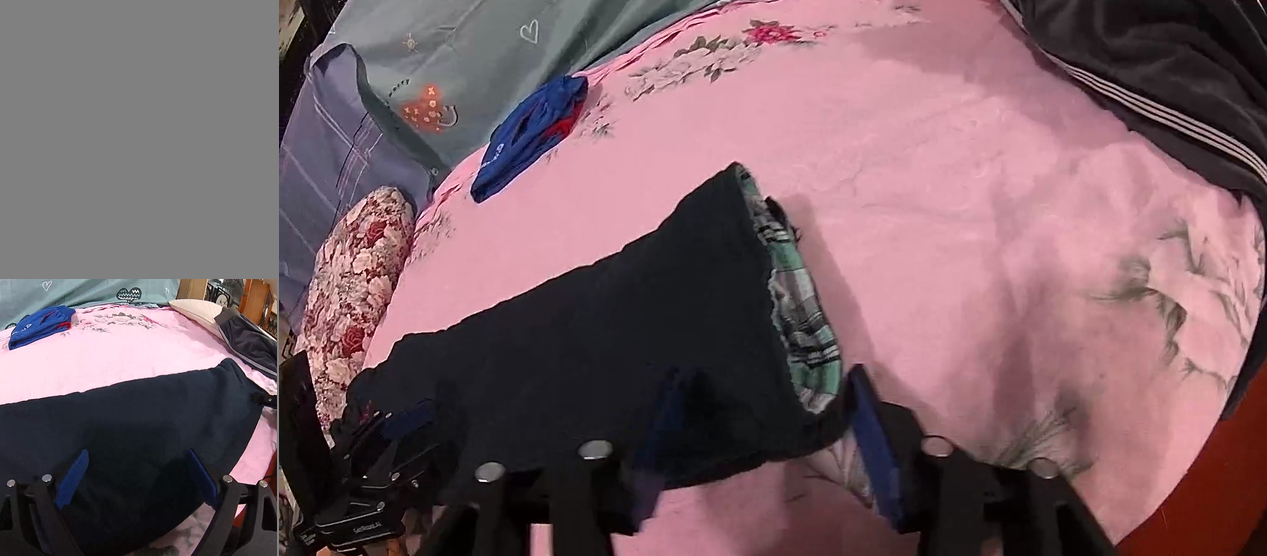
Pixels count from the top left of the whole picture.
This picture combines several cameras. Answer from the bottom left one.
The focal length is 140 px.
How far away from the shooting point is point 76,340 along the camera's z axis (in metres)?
0.284

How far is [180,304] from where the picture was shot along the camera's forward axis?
589 millimetres

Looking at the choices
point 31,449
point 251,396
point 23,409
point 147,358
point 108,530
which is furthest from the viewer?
point 147,358

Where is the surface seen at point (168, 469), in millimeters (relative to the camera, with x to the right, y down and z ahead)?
(24, 42, 108)

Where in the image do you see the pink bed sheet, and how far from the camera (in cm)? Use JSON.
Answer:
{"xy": [114, 353], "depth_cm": 25.5}

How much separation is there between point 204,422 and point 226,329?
1.711ft

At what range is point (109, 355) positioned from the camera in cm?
24.7

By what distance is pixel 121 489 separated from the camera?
9.6cm

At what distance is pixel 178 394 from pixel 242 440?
9.7 cm

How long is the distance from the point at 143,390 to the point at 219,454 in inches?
4.07

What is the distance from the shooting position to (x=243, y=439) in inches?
5.13

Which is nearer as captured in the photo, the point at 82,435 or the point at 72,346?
the point at 82,435

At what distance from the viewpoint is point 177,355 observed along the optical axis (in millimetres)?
291

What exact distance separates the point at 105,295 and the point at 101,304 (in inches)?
2.52

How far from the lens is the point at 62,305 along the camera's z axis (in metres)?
0.322

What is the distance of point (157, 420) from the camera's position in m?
0.129

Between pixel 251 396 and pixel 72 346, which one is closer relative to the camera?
pixel 251 396

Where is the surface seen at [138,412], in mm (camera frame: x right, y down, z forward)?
(0, -5, 131)
